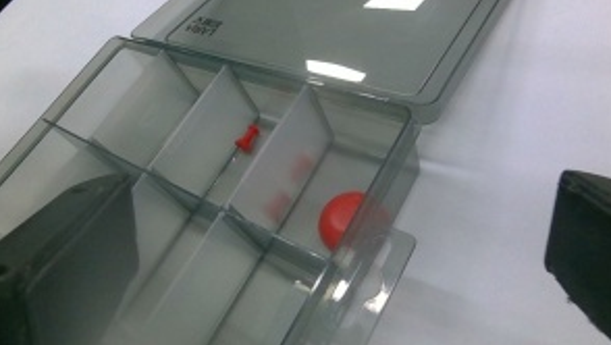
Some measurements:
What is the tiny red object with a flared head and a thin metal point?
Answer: It is a push pin.
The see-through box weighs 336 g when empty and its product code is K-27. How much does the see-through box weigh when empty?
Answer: The see-through box weighs 336 g when empty.
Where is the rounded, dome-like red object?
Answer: It is in a compartment of the see-through plastic box.
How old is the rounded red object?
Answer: The photo can't tell how old the rounded red object is.
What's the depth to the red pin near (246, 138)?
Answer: 9.3 inches
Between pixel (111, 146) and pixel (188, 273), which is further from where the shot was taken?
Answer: Pixel (111, 146)
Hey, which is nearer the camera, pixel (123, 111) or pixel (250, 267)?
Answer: Pixel (250, 267)
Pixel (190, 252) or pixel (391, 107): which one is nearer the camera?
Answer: Pixel (391, 107)
